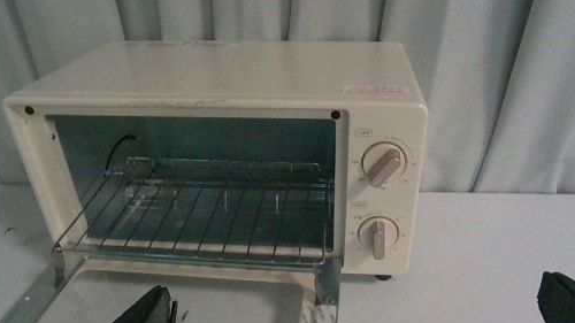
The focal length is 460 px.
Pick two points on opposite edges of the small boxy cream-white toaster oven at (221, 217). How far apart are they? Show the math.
Physical size ≈ 35.3 cm
Edges: (36, 194), (411, 241)
Size in pixels = √((411 − 36)² + (241 − 194)²) = 378 px
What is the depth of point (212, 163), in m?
0.59
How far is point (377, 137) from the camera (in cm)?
36.9
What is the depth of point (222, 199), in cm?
54.3
